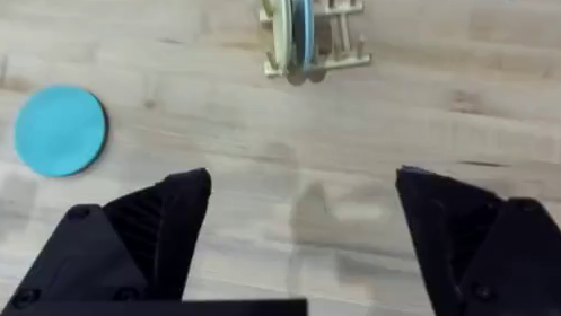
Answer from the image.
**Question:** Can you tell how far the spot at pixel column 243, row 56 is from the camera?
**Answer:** About 20.3 inches

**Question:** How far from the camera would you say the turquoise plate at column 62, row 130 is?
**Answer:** About 20.7 inches

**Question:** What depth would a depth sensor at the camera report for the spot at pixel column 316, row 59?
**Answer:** About 19.2 inches

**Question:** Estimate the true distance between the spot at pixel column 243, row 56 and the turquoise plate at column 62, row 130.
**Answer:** About 9.5 inches

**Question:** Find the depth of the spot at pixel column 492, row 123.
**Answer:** About 18.7 inches

